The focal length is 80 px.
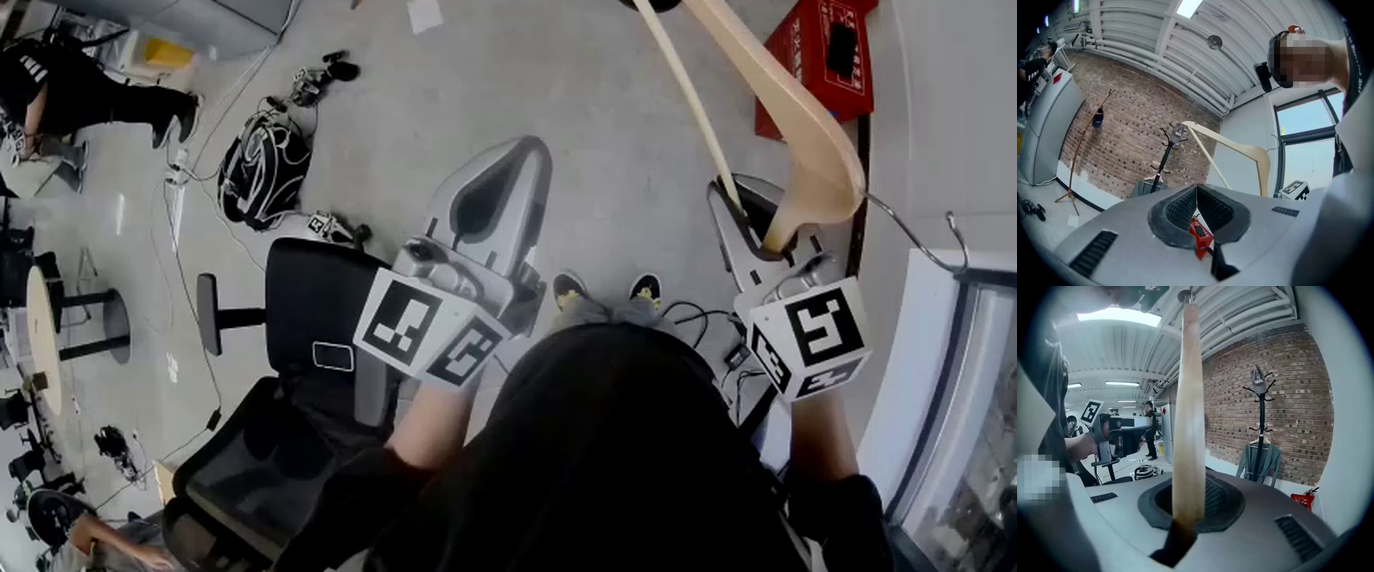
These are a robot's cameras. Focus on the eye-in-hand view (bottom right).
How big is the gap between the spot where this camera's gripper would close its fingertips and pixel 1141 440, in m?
0.17

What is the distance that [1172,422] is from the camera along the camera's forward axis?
1.93 metres

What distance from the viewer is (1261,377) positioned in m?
0.60

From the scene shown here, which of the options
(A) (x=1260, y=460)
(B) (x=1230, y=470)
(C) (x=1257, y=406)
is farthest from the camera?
(B) (x=1230, y=470)

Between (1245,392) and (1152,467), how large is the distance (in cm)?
203.4

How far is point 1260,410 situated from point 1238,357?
3.392ft

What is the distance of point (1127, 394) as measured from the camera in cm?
375.5

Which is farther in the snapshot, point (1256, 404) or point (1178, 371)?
point (1178, 371)

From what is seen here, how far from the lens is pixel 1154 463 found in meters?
2.03

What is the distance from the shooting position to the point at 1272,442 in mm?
899

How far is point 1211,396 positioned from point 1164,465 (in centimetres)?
199.8

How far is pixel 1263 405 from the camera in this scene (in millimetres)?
747

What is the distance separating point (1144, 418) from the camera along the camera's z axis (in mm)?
187

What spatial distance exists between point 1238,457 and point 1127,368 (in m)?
3.93

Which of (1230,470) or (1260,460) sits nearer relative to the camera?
(1260,460)

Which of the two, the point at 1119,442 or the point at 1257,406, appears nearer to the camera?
the point at 1119,442

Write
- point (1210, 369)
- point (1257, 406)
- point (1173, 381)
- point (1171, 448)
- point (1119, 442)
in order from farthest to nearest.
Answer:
point (1173, 381) > point (1171, 448) > point (1210, 369) > point (1257, 406) > point (1119, 442)

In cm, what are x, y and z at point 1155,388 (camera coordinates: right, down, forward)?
(-172.0, -171.0, 329.5)

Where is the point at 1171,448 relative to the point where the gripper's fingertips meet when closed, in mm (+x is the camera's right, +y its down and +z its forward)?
(-562, 445, 1831)

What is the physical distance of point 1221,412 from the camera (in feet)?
4.92

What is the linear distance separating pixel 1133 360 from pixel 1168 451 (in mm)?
2810

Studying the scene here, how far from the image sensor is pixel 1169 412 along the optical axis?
1869mm

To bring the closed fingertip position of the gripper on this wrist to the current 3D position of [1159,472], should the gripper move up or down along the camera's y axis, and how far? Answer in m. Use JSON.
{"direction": "down", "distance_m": 0.924}

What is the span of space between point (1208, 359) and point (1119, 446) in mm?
2168

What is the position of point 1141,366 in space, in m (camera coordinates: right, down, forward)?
(-1.722, -1.986, 2.098)

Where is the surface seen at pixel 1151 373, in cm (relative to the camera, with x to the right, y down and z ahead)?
(-158.1, -195.5, 253.5)

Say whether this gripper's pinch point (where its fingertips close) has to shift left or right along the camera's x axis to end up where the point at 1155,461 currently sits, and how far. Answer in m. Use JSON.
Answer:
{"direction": "left", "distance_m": 1.121}
